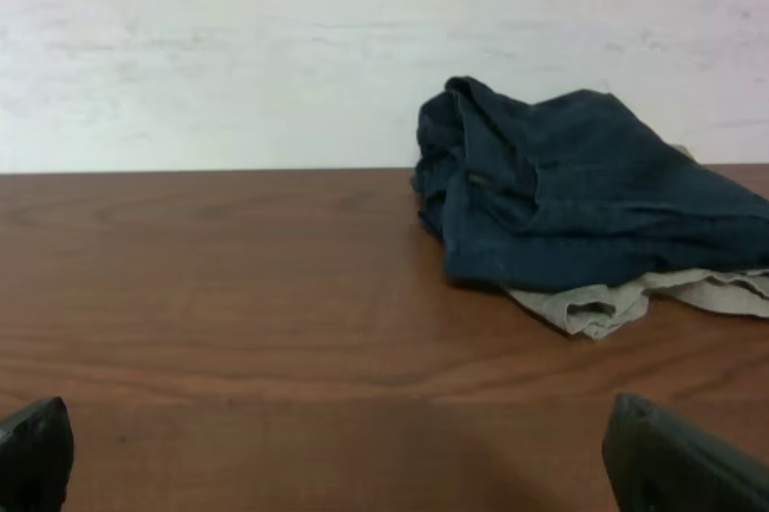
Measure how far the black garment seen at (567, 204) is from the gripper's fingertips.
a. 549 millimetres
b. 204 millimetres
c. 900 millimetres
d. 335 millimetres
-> d. 335 millimetres
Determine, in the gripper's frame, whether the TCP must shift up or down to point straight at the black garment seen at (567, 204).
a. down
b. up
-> a. down
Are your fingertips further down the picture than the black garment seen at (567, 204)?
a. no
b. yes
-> b. yes
